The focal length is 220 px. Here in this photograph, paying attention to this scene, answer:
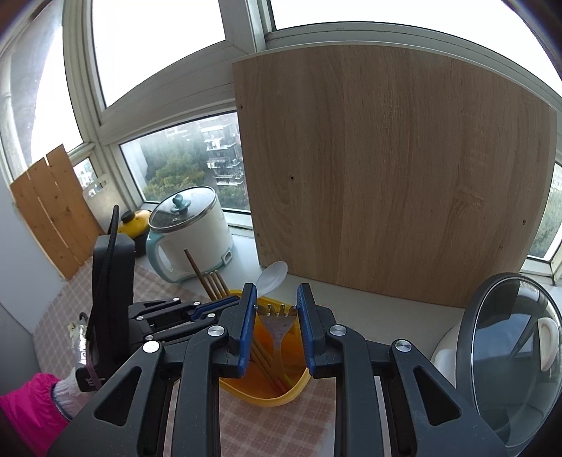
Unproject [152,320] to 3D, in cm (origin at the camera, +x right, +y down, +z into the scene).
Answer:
(-11.8, 8.2, 16.8)

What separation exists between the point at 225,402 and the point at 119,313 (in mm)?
265

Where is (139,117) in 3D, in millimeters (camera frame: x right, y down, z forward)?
(-372, -316, 436)

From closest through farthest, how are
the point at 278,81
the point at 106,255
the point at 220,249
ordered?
the point at 106,255, the point at 278,81, the point at 220,249

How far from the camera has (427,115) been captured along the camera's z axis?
0.635 feet

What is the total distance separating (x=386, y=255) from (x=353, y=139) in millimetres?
192

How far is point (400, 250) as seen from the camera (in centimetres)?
30.8

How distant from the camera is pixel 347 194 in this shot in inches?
12.05

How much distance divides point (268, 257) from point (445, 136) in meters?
0.39

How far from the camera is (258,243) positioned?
44.4cm

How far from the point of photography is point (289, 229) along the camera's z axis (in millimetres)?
388

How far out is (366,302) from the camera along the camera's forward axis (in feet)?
1.20

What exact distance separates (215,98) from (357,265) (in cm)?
40.5

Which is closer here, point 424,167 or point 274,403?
point 274,403

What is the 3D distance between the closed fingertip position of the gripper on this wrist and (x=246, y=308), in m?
0.04

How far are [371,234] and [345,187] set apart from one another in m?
0.09

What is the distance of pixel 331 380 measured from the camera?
0.26m

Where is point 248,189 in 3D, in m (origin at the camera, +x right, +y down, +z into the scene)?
(-0.052, -0.080, 0.383)

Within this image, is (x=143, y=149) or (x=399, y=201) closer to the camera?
(x=399, y=201)

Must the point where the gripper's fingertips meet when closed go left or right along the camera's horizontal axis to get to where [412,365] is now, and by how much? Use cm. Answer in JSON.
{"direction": "right", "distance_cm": 4.5}

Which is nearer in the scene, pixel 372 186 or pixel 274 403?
pixel 274 403

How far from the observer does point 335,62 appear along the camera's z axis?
0.21m

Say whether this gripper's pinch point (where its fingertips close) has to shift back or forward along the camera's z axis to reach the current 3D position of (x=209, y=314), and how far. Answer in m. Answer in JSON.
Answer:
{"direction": "forward", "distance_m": 0.057}

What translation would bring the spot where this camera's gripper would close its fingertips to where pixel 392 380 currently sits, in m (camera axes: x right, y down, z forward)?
(0.041, 0.017, -0.072)

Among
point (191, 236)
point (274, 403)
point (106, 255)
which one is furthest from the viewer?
point (191, 236)

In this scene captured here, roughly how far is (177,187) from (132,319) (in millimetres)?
600

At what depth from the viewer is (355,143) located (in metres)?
0.26
